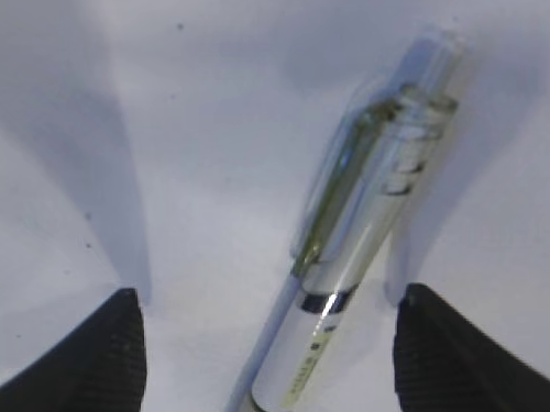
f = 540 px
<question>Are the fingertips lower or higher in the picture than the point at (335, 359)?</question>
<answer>higher</answer>
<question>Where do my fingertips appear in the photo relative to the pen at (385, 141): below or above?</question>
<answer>below</answer>
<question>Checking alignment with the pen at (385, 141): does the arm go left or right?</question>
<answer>right</answer>
